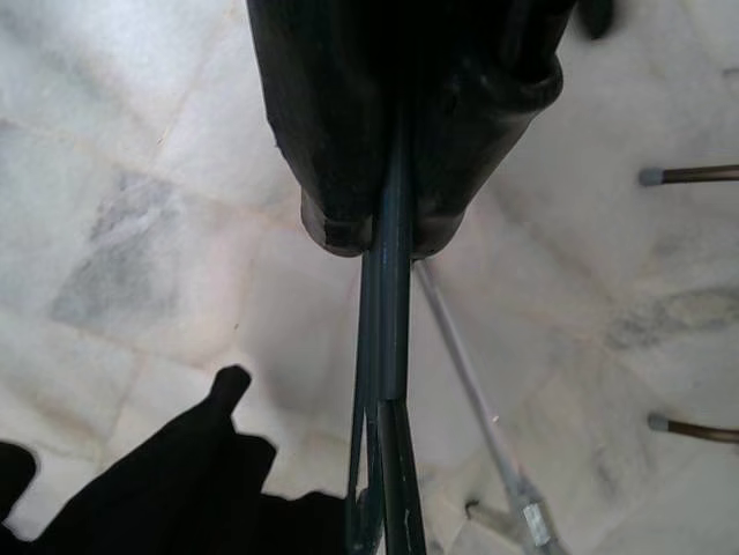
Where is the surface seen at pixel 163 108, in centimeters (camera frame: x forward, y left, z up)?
(58.9, 27.0, 22.5)

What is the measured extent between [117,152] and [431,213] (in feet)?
2.112

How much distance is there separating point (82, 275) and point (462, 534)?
70.7cm

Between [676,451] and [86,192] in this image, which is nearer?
[86,192]

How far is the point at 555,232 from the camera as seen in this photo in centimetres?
65.6

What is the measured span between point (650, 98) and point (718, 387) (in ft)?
1.579

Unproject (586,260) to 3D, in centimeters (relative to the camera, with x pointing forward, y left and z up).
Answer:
(66.8, -31.1, 3.2)

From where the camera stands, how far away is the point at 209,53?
58.2cm

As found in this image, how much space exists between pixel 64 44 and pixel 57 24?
23 mm

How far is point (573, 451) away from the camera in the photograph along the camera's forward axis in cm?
74.5

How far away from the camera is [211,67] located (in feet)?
1.918

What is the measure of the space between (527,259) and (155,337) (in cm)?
54.1

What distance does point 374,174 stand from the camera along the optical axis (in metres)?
0.068

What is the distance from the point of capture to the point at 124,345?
0.645 metres

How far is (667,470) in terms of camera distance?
0.777 m

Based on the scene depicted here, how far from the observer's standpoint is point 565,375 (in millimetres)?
708

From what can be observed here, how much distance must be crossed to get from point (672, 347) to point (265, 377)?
2.076ft

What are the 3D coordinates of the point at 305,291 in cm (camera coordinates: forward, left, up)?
(64.8, 9.4, -1.3)

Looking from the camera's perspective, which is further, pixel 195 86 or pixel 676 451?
pixel 676 451

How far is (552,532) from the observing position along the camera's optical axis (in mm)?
377

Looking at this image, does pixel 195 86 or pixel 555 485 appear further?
pixel 555 485
